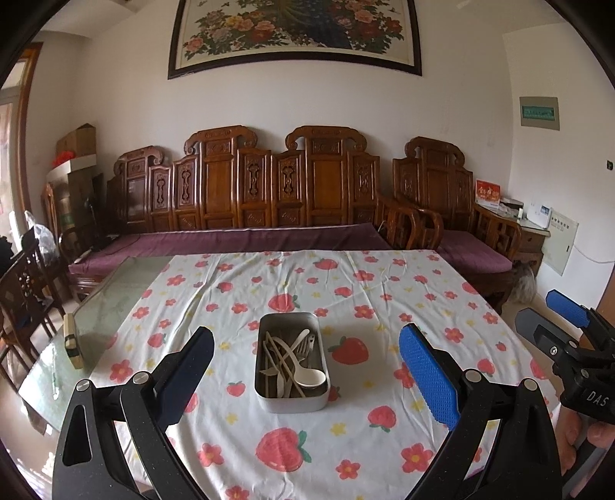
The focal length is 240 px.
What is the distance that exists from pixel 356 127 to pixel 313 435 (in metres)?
1.594

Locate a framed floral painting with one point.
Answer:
(295,34)

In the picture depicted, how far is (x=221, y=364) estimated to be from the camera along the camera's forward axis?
16.64 inches

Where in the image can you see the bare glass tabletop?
[114, 300]

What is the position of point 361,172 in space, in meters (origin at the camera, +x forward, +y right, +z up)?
(1.415, 0.351, 0.570)

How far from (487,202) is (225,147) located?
6.494 ft

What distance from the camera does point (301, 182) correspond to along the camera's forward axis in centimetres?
142.3

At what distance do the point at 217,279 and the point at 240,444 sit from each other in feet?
1.709

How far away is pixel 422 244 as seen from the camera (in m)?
1.101

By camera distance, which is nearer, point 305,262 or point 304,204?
point 305,262

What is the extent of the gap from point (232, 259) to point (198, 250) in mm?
453

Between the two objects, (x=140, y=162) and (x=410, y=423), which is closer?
(x=410, y=423)

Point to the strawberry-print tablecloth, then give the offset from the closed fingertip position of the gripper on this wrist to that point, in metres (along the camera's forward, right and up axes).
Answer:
(346, 454), offset (0.135, 0.059, -0.257)

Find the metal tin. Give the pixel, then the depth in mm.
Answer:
(291, 361), 433 mm

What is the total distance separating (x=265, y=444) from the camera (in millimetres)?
281

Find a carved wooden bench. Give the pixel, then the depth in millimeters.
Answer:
(268, 192), 1429 millimeters

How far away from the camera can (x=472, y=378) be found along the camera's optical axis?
63 millimetres

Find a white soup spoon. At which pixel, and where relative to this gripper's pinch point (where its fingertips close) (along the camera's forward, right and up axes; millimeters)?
(308, 377), offset (249, 3, -168)

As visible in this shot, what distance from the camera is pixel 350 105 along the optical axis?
4.222 ft

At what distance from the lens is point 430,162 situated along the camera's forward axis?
138.7cm

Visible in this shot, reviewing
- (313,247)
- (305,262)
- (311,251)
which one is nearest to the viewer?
(305,262)

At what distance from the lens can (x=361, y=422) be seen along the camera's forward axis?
31.7 cm

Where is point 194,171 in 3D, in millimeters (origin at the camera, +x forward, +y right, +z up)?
(1375, -754, 606)
